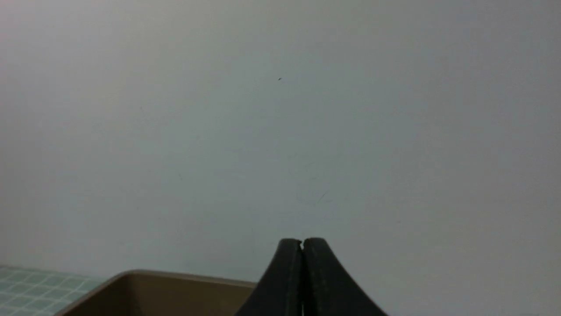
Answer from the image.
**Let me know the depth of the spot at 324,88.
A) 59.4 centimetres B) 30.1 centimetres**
A

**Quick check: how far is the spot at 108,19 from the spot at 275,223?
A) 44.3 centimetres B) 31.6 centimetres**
A

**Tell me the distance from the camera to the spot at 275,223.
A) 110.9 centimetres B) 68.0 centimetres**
B

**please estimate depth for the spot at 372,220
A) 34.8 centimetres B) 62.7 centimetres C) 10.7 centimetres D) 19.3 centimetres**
B

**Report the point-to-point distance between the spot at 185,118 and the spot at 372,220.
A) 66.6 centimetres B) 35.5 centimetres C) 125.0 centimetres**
B

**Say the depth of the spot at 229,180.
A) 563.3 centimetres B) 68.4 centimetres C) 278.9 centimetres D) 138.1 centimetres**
B

